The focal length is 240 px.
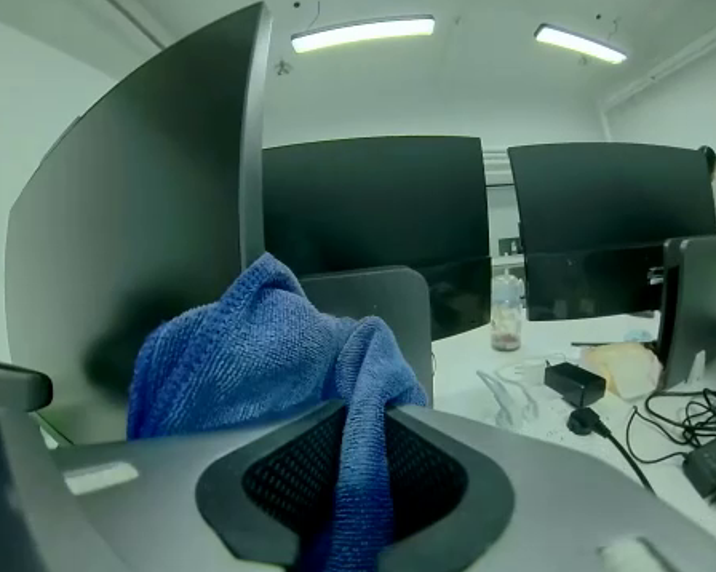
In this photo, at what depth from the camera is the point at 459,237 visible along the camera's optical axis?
1.365ft

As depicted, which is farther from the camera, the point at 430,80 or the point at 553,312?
the point at 430,80

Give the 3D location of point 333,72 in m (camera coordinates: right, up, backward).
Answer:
(-0.316, 2.554, -2.333)

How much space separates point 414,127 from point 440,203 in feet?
9.71

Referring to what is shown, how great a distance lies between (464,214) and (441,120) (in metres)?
3.05

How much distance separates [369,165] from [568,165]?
42.1 centimetres

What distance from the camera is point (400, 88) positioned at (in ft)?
8.54

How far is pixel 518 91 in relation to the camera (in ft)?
7.69

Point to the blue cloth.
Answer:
(248, 347)

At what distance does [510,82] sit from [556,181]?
11.690ft

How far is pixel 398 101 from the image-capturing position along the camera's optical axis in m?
2.62

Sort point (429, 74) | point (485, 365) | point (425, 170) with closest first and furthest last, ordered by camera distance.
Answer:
point (425, 170) → point (485, 365) → point (429, 74)

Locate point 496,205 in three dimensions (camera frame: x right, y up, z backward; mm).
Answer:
(1914, 1125, -2978)

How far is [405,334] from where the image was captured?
0.23 meters

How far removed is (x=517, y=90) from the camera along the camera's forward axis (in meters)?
2.35

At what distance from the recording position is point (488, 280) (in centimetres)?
43.0

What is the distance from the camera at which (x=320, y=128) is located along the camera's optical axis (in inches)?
111.47

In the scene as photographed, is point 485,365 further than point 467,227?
Yes
